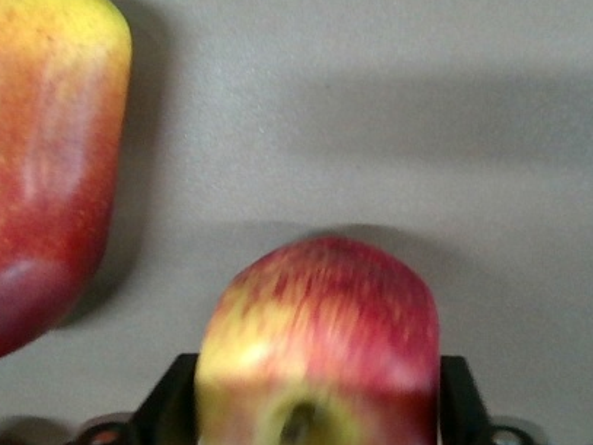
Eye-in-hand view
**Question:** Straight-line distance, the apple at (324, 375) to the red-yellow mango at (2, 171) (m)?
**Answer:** 0.100m

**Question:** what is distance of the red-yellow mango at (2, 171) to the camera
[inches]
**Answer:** 6.1in

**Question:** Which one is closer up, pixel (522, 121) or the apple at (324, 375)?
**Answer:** The apple at (324, 375)

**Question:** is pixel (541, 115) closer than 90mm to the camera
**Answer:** No

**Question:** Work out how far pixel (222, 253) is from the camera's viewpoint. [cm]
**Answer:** 20.3cm

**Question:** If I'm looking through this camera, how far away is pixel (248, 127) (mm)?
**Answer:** 194mm

